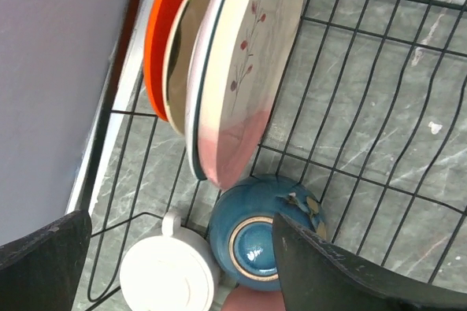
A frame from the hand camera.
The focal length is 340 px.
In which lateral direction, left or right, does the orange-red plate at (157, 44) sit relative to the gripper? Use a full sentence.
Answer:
In this image, the orange-red plate at (157, 44) sits on the gripper's left.
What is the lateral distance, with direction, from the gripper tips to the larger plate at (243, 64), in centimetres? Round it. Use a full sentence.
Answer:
The left/right displacement of the larger plate at (243, 64) relative to the tool tip is 4 cm right.
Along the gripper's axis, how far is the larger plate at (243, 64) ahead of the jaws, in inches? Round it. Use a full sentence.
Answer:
The fingertips would draw level with the larger plate at (243, 64) after a forward move of 5 in.
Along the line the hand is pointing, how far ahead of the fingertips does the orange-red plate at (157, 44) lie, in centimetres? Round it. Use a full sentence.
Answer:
Counting only the direction the gripper points, the orange-red plate at (157, 44) is ahead of the jaw tips by 16 cm.
